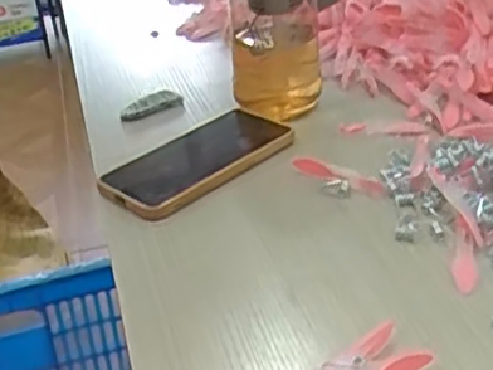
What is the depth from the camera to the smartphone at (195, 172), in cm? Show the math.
Edge pixels: (118, 204), (278, 123)
True span across the view ≈ 14.4 cm
Apparent span = √((278 - 118)² + (204 - 123)²) = 179 px
Focal length ≈ 730 px
Distance from the camera = focal length × true span / apparent span = 730 × 14.4 / 179 = 58.7 cm
